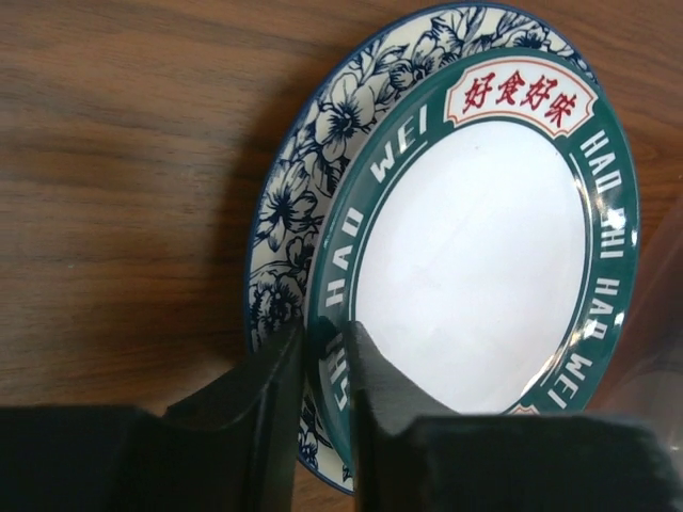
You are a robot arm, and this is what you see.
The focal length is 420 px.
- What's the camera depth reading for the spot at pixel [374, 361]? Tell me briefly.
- 4.0 in, roughly.
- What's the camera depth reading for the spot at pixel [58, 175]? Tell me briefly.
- 4.8 in, roughly.
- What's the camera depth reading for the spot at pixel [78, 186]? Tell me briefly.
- 4.9 in, roughly.
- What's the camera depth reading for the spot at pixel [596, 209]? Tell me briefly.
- 8.5 in, roughly.
